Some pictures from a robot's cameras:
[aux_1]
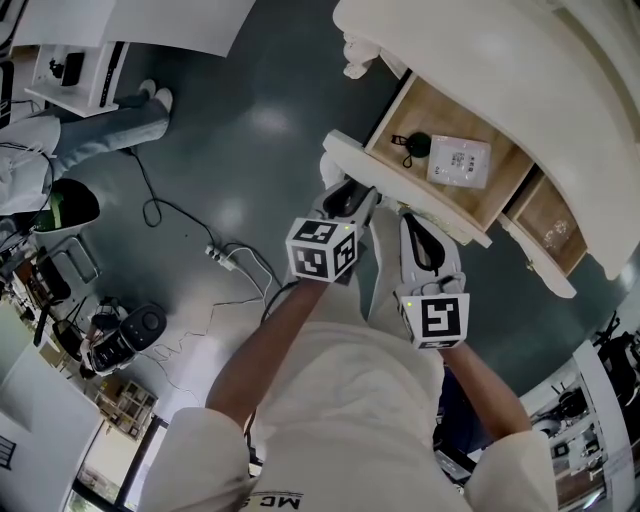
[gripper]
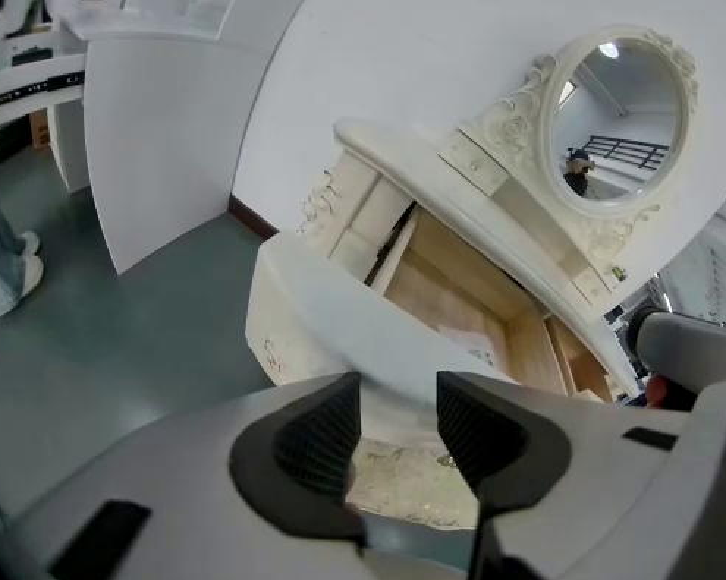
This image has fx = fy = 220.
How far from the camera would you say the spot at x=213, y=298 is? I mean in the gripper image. approx. 0.775 meters
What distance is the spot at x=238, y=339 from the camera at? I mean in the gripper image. approx. 0.740 meters
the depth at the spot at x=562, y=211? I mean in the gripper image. approx. 0.486 meters
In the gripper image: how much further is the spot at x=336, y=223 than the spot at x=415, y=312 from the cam approx. 0.053 meters
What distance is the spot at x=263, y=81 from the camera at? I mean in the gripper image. approx. 0.597 meters
